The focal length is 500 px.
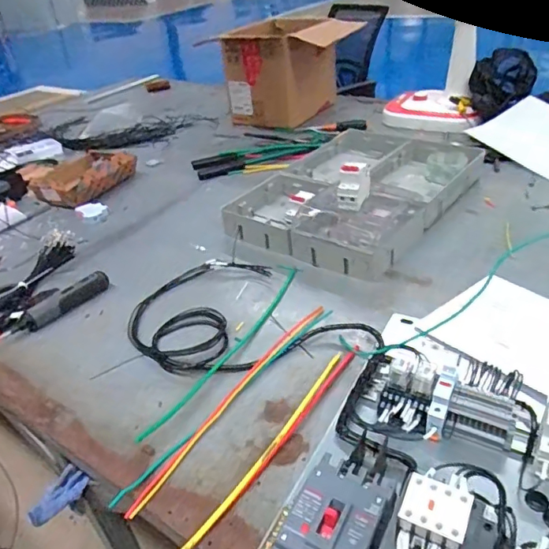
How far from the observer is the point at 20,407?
694 millimetres

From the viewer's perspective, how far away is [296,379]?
26.89 inches

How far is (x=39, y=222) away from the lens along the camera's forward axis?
1165 mm

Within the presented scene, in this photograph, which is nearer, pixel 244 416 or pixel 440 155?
pixel 244 416

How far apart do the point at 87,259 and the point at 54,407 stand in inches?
15.17

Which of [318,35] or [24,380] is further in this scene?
[318,35]

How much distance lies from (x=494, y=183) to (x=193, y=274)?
0.677 metres

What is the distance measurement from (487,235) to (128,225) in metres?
0.746

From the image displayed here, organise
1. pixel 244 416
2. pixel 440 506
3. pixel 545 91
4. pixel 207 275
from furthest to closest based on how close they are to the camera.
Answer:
pixel 545 91 → pixel 207 275 → pixel 244 416 → pixel 440 506

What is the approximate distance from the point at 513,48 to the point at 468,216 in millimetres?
648

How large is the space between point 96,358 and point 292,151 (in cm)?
77.9

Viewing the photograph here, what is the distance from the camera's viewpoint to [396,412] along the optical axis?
1.897 feet

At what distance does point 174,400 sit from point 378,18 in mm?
2020

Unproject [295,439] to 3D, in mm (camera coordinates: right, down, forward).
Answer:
(25, 199, 606)

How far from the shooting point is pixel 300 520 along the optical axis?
1.459 ft

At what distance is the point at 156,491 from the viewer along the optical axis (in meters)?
0.562

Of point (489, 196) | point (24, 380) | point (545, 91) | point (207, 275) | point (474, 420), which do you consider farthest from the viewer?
point (545, 91)

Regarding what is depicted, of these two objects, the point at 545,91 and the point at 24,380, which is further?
the point at 545,91

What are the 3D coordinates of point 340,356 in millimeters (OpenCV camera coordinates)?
(93, 116, 707)

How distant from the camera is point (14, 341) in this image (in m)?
0.811

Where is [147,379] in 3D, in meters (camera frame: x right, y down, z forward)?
(-0.178, 0.146, 0.701)

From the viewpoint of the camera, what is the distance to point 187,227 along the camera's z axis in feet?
3.503

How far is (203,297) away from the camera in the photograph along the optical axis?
2.808 feet
